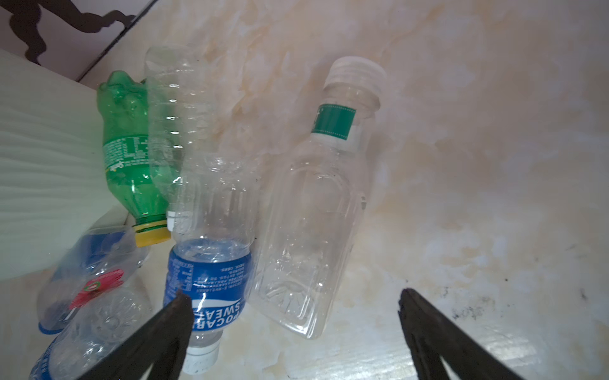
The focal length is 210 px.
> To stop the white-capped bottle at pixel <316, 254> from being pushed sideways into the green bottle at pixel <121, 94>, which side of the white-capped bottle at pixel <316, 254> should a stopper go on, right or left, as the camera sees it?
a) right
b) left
b)
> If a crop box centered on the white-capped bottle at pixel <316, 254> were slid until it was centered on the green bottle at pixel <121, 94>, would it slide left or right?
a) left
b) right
a)
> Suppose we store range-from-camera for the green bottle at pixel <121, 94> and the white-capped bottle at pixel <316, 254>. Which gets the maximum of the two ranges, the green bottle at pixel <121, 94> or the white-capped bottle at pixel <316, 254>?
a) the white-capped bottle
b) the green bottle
b)
